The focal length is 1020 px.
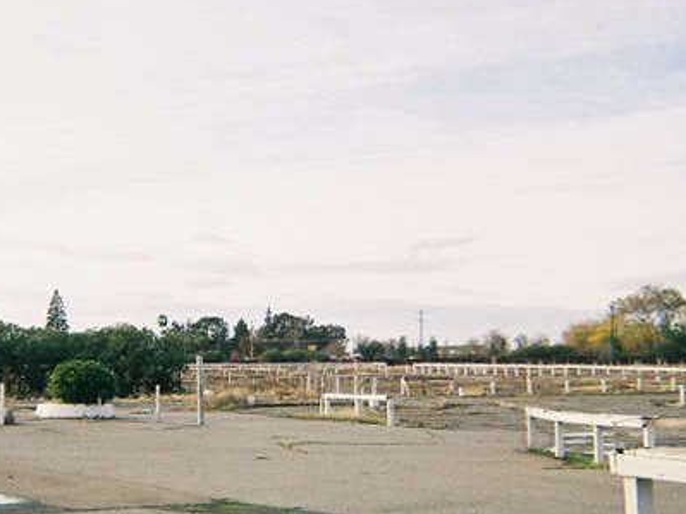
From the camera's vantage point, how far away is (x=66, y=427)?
26283mm

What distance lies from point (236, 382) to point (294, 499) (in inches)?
1948

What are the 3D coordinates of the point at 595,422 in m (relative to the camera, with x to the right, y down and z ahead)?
(3.80, 2.51, 15.81)

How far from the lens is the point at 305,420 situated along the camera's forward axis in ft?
97.8

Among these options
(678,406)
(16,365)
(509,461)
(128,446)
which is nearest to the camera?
(509,461)

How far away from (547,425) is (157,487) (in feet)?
52.7

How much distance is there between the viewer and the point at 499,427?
26426mm

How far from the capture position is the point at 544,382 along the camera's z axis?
5900 cm

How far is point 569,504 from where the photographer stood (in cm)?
1145

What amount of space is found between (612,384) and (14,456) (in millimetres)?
41614

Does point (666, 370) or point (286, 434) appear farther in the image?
point (666, 370)

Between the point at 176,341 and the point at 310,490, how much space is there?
142 feet

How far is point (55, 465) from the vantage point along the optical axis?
16398mm

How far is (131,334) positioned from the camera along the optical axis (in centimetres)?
5277

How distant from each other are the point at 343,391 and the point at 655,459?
153 ft

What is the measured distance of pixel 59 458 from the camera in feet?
58.0

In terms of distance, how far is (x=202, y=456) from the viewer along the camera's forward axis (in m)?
18.2

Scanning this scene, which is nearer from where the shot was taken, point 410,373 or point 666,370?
point 666,370

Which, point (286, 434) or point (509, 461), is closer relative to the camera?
point (509, 461)

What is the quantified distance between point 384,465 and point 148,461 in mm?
4009

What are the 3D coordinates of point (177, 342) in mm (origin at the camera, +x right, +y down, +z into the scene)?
(-9095, 4750, 55456)

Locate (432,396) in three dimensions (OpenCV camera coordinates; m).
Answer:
(3.85, 6.09, 44.87)

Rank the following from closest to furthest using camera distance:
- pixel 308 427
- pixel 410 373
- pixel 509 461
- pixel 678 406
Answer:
pixel 509 461 < pixel 308 427 < pixel 678 406 < pixel 410 373
